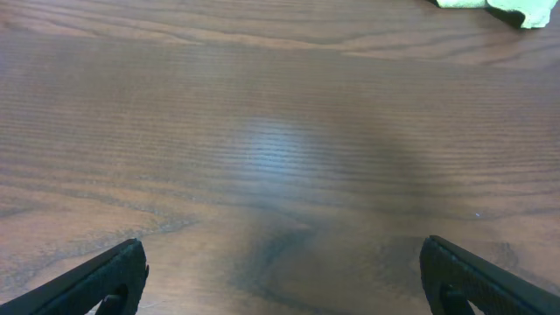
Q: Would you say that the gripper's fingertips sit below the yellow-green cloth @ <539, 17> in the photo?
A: Yes
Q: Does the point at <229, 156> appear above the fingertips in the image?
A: Yes
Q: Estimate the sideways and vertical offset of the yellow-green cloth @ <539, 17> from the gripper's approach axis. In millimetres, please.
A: Right 275 millimetres / up 80 millimetres
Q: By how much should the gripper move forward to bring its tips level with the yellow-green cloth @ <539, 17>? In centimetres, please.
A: About 26.2 centimetres
